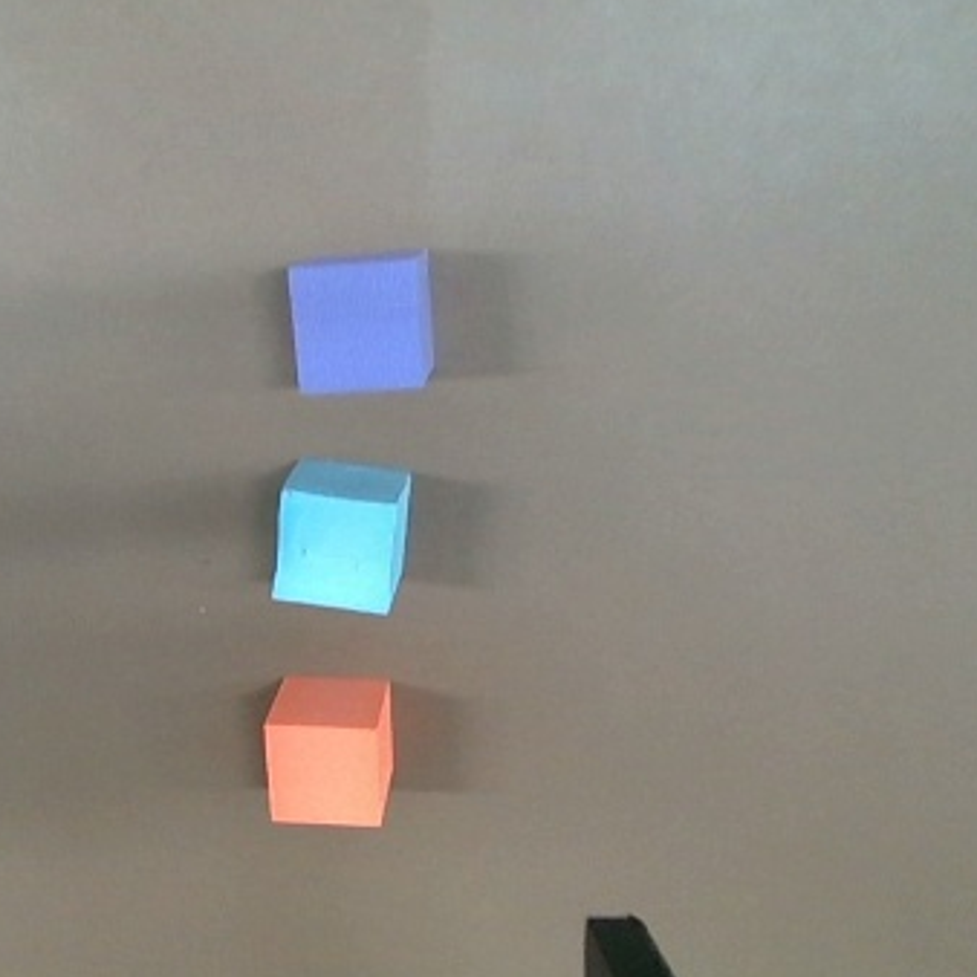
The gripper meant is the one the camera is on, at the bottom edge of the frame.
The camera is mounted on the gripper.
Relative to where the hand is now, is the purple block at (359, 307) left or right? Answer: right
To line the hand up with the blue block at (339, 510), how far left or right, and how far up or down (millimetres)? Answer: right 19, up 24
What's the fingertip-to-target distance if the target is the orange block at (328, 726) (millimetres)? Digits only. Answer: 442
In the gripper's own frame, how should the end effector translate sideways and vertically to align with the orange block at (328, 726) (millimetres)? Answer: right 13, down 96
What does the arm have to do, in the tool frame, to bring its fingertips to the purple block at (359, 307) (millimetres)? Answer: right 28, up 121, forward 378
